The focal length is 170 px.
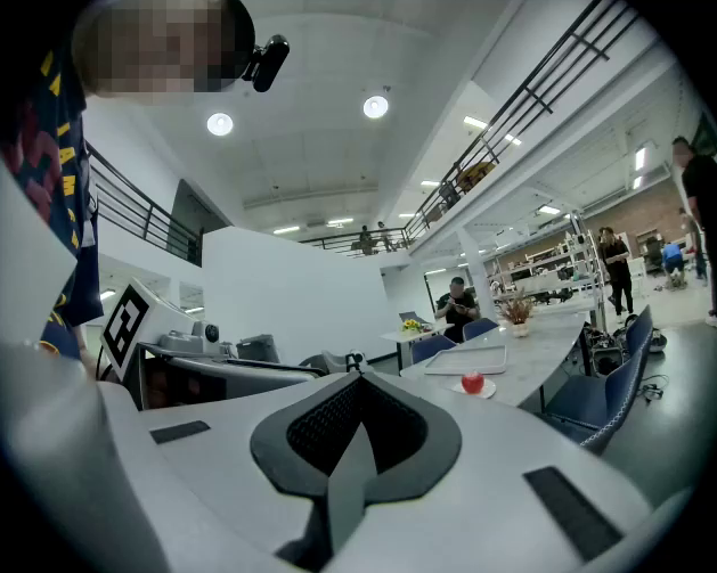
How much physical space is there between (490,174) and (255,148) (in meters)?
5.187

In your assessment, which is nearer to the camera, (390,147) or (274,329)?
(274,329)

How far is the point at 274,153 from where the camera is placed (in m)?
3.644

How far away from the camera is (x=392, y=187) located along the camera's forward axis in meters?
5.106

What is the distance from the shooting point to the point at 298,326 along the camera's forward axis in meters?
3.065

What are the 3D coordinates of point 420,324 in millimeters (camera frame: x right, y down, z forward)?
(668, 408, 1784)

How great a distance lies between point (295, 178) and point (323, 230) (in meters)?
2.490

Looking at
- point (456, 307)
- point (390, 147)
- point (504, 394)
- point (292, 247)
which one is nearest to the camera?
point (504, 394)

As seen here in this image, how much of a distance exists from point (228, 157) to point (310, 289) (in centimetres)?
425.1

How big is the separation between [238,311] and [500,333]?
3747 millimetres

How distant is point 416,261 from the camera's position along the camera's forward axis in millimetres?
5158

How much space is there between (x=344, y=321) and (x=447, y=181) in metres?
3.870

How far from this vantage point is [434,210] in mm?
4092

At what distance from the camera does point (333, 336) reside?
10.529ft

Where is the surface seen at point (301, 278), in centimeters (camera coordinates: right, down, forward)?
(-111.4, -15.8, 327.6)

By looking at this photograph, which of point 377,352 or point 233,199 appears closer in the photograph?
point 377,352

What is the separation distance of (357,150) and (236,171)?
136.44 inches

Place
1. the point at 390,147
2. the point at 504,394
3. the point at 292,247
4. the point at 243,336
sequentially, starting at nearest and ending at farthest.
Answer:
the point at 504,394
the point at 243,336
the point at 292,247
the point at 390,147

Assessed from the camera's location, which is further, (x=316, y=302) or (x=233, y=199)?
(x=233, y=199)

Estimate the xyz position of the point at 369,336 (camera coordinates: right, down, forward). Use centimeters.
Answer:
(23.1, 102.5, 342.3)

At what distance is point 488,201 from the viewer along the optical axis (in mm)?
2370

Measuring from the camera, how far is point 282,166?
4.120 metres

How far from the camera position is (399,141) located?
380.9 cm
